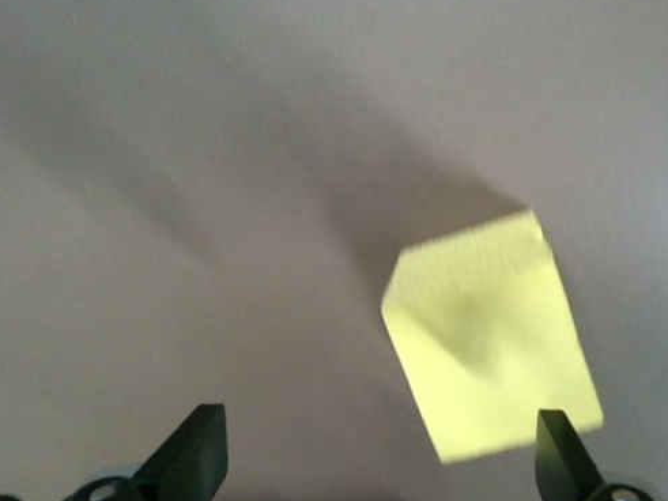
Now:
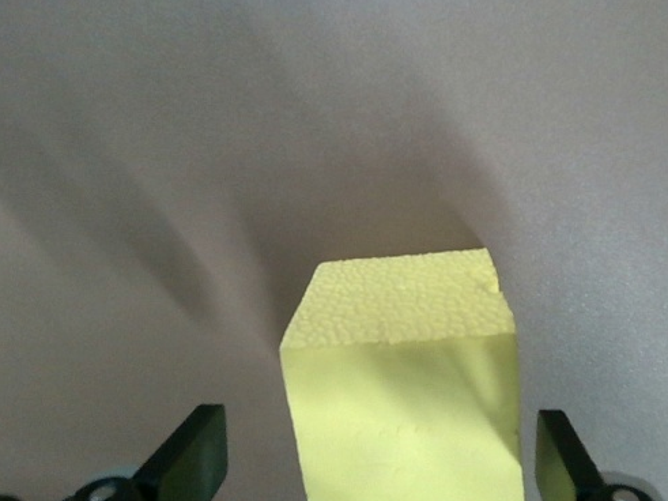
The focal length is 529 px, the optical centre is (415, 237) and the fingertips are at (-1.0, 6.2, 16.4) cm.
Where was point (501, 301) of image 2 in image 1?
[543, 247]
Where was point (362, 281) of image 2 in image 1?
[435, 258]
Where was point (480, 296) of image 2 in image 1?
[527, 247]
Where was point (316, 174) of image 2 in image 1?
[383, 182]
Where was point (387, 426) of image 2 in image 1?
[472, 355]
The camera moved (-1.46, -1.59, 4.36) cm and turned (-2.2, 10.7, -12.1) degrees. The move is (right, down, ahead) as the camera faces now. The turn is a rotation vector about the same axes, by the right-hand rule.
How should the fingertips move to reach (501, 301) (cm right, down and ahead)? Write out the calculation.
Match in image 1: (543, 247)
Lens distortion: small
With the camera's turn undone = (543, 247) rotated by (2.2, -10.7, 12.1) degrees = (440, 242)
Shift in x = 440 - 501 = -61 px
Pixels from centre = 440 - 415 = 25 px
Depth = (focal length * move right - pixels from centre * move ahead) / shift = (529 * (-1.46) - 25 * 4.36) / (-61) = (-772.34 - 109) / (-61) = -881.34 / (-61) = 14.4 cm
Right of the camera = (x - centre x) * depth / focal length = (501 - 415) * 14.4 / 529 = 2.3 cm
Down from the camera = (y - centre y) * depth / focal length = (301 - 237) * 14.4 / 529 = 1.7 cm
Offset = (right, down, depth) - fingertips = (2.3, 1.7, 14.4) - (-1.0, 6.2, 16.4) = (3.3, -4.5, -2.0) cm
Between the fingers? no
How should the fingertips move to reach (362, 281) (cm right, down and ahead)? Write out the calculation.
Match in image 1: (435, 258)
Lens distortion: small
With the camera's turn undone = (435, 258) rotated by (2.2, -10.7, 12.1) degrees = (334, 231)
Shift in y = 231 - 281 = -50 px
Pixels from centre = 231 - 237 = -6 px
Depth = (focal length * move down - pixels from centre * move ahead) / shift = (529 * (-1.59) - (-6) * 4.36) / (-50) = (-841.11 - (-26.16)) / (-50) = -814.95 / (-50) = 16.3 cm
Right of the camera = (x - centre x) * depth / focal length = (362 - 415) * 16.3 / 529 = -1.6 cm
Down from the camera = (y - centre y) * depth / focal length = (281 - 237) * 16.3 / 529 = 1.4 cm
Offset = (right, down, depth) - fingertips = (-1.6, 1.4, 16.3) - (-1.0, 6.2, 16.4) = (-0.6, -4.8, -0.1) cm
Between the fingers? no
